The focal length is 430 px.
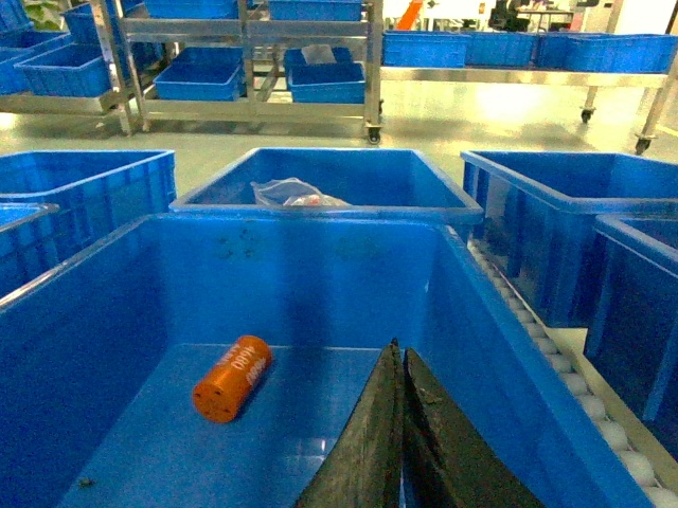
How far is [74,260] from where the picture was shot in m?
0.334

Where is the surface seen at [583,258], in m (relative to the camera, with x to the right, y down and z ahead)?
(0.278, -0.004, 0.498)

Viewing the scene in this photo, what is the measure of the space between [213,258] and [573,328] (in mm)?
491

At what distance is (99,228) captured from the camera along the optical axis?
650 millimetres

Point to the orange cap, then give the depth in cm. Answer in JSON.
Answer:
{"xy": [232, 378], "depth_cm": 39.6}

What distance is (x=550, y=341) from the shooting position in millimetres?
541

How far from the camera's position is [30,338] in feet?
0.922

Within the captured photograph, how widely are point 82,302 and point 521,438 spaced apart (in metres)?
0.325

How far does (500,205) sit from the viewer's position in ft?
2.329

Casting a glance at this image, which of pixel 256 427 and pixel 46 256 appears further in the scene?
pixel 46 256

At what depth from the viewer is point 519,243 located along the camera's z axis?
63.9 centimetres

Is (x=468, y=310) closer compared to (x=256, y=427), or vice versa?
(x=468, y=310)

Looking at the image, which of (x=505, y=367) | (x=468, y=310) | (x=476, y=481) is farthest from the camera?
(x=468, y=310)

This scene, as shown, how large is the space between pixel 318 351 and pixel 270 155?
52.5 centimetres

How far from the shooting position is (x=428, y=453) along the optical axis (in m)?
0.071

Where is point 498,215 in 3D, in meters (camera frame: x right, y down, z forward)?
(0.259, -0.080, 0.725)

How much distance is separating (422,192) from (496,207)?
0.428 feet

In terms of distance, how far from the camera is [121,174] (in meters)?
0.707

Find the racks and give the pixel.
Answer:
(254, 42)
